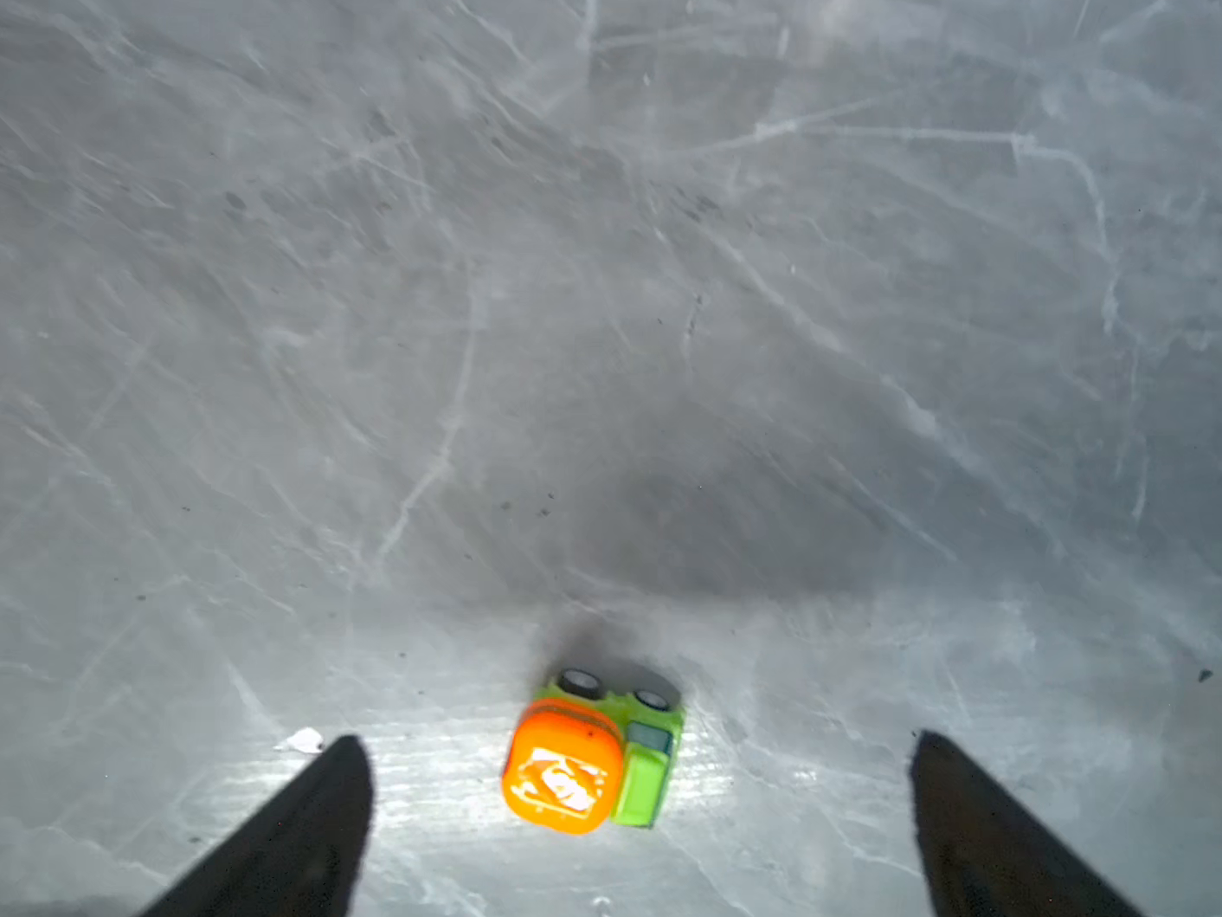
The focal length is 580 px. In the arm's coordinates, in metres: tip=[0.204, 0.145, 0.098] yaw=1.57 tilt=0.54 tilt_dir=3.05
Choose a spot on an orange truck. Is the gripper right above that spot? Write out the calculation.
Orange truck: at (591, 771)
Where the gripper would land: (628, 630)
Error right in the image ≈ -0.010 m
Error up in the image ≈ -0.025 m
Image right, in the arm's axes = (cos(yaw), sin(yaw)) = (cos(1.57), sin(1.57)) = (0.001, 1.000)
Image up, in the arm's axes = (-sin(yaw), cos(yaw)) = (-1.000, 0.001)
Move = error right × image right + error up × image up = -0.010 × (0.001, 1.000) + (-0.025) × (-1.000, 0.001) = (0.025, -0.010) m
Target = tip + move = (0.204, 0.145) + (0.025, -0.010) = (0.229, 0.135) m
Distance to move = √(0.025² + (-0.010)²) = 0.027 m
Lined up (within 0.02 m)? 0.027 ≥ 0.02, so no
